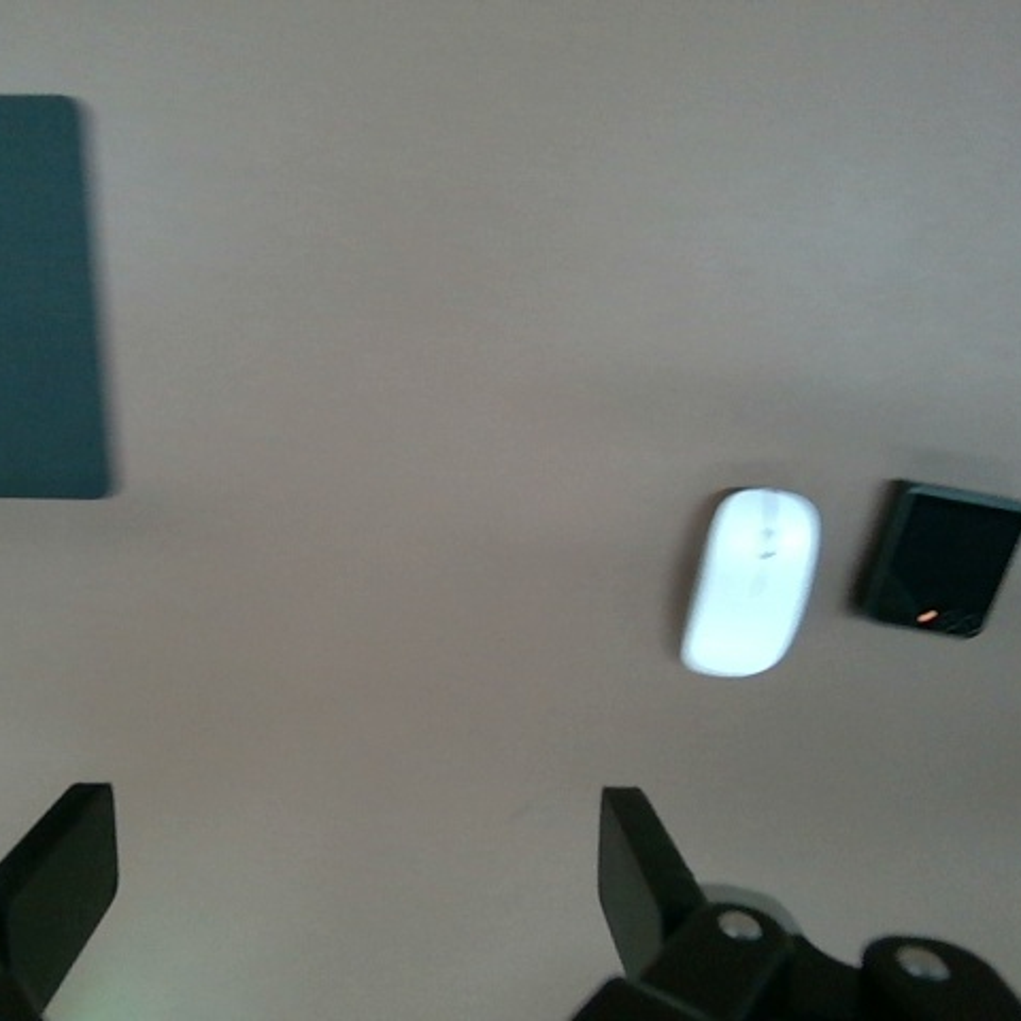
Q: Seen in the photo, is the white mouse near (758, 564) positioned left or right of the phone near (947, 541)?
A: Left.
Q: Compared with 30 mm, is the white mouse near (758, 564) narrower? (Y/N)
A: N.
